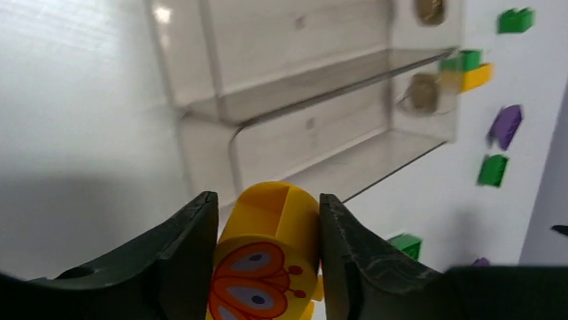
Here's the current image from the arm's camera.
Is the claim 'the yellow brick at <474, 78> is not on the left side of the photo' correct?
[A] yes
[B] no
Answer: [A] yes
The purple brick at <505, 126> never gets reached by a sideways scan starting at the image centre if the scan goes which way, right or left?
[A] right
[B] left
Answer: [B] left
